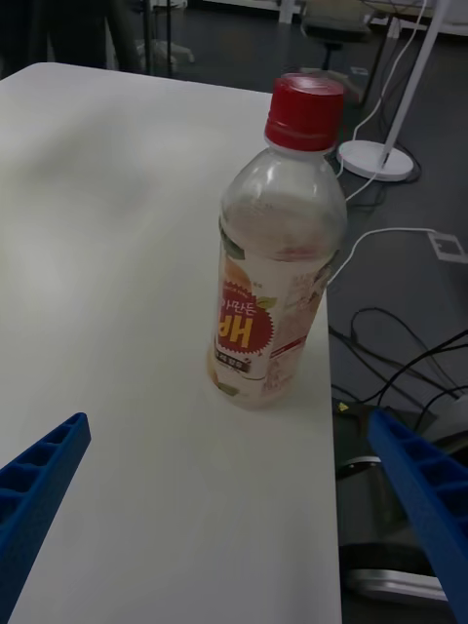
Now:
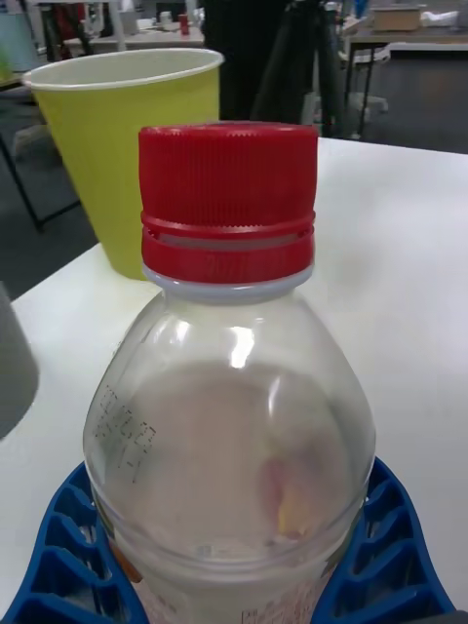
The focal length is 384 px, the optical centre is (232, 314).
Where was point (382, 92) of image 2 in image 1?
[186, 42]
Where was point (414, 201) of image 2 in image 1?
[195, 129]
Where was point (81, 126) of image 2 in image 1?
out of view
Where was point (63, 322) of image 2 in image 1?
out of view
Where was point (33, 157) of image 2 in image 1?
out of view
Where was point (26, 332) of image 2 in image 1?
out of view
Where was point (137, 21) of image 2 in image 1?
out of view
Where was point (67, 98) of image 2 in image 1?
out of view
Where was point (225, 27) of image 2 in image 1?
out of view
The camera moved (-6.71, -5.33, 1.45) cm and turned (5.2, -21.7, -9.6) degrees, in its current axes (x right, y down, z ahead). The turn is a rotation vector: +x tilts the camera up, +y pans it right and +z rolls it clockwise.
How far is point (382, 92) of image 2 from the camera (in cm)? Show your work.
Same point in image 1: (186, 42)
Lens distortion: small
Without the rotation = (186, 42) rotated by (-5.2, 21.7, 9.6) degrees = (375, 88)
Parallax in x = 375 − 382 = -7 px, too small to triangulate
Depth by eye ≈ 397.3 cm
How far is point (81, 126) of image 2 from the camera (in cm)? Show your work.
Same point in image 1: out of view, so can't triangulate
Depth by eye ≈ 35.5 cm
